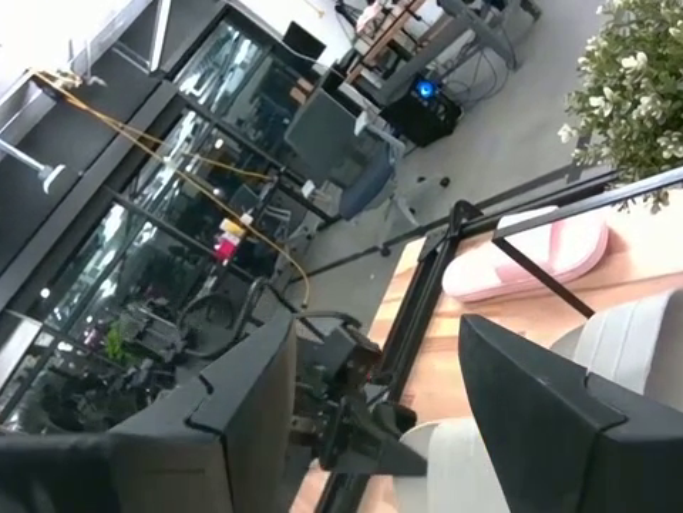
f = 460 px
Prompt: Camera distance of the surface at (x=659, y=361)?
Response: About 1.0 ft

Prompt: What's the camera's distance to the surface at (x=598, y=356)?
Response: About 1.1 ft

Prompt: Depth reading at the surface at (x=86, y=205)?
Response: About 12.3 ft

